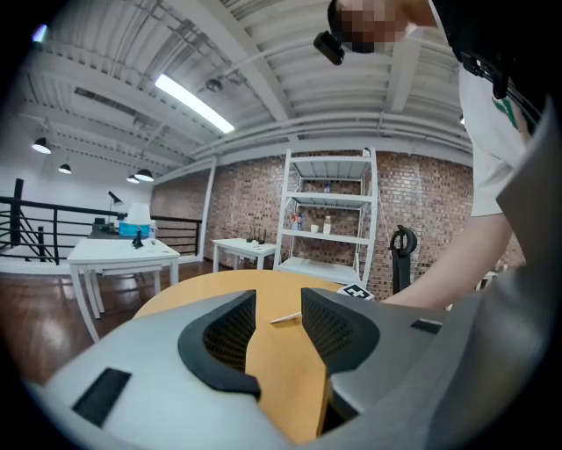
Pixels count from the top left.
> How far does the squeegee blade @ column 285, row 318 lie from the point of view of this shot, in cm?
The camera is 41 centimetres from the squeegee blade @ column 285, row 318.
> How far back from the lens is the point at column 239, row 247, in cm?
Depth: 162 centimetres.
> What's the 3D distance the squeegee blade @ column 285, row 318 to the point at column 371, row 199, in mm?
About 1284 millimetres.
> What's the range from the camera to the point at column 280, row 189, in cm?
It's 232 centimetres away.
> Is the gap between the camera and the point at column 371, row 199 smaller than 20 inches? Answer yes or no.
No.
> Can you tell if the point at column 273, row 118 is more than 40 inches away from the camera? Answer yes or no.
Yes.
